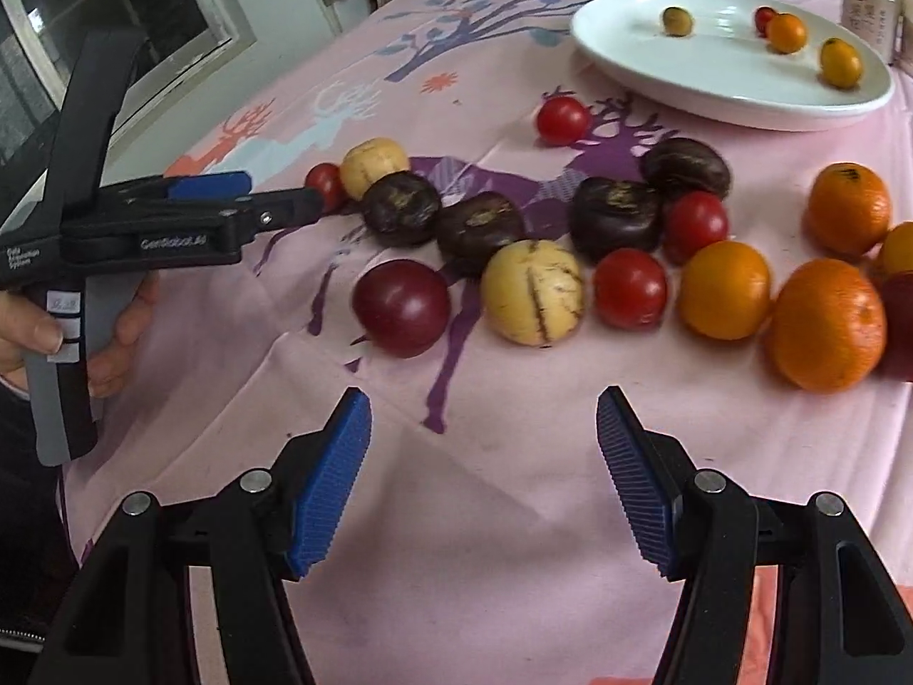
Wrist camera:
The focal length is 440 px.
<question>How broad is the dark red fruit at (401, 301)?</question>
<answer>3.5 centimeters wide.</answer>
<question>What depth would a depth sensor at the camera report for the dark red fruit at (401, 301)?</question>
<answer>15.9 centimeters from the camera.</answer>
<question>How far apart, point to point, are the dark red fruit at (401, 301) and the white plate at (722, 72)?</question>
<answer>Roughly 27.7 centimeters in a straight line.</answer>
